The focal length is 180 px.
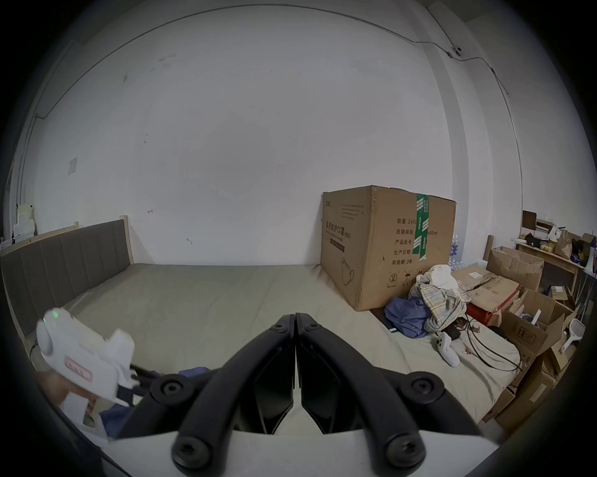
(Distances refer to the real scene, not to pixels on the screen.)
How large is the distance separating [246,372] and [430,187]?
1.822 meters

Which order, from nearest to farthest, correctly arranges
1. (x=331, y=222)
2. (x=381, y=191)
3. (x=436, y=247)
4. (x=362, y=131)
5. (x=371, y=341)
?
(x=371, y=341)
(x=381, y=191)
(x=436, y=247)
(x=331, y=222)
(x=362, y=131)

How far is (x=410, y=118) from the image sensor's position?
3.670ft

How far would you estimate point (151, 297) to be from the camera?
24.36 inches

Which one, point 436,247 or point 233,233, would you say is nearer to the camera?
point 436,247

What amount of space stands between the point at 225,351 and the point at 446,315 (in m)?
0.745

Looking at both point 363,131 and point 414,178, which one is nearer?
point 363,131

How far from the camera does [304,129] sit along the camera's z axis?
104.8 centimetres

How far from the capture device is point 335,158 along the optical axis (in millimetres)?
1122

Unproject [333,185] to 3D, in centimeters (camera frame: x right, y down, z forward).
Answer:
(23.7, -36.8, 116.1)

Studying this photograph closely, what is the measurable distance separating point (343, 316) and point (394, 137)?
1377 millimetres

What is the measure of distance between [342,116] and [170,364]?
1.592 metres

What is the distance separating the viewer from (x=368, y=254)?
2.021 ft

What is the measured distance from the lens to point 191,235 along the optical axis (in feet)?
3.537

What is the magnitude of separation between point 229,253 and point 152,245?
63.6cm

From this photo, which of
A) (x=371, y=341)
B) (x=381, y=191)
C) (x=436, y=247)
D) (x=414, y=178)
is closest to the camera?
(x=371, y=341)

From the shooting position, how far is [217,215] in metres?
1.085

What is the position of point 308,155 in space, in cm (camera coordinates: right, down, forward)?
(6.4, -56.0, 109.3)

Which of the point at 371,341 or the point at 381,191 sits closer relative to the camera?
the point at 371,341

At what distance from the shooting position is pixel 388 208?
0.585 m

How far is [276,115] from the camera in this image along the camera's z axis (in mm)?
1001

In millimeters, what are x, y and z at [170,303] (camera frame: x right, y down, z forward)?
(-561, 283, 611)

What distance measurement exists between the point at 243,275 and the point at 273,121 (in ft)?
3.328
